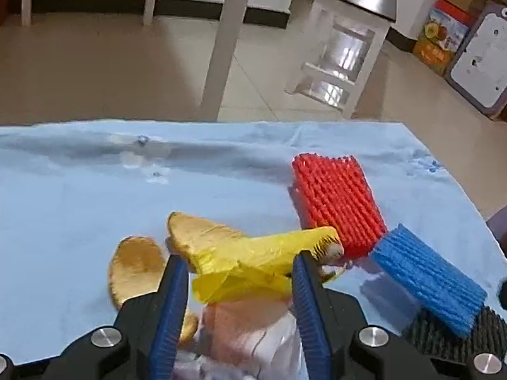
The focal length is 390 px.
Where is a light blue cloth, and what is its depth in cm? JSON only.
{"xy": [11, 220], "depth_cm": 22.8}
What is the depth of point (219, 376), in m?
0.162
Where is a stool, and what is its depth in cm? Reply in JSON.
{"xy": [351, 17], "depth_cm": 128.6}
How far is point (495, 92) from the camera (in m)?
2.058
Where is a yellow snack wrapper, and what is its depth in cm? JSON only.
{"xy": [239, 268], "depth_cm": 17.4}
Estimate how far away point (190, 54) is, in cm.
162.4
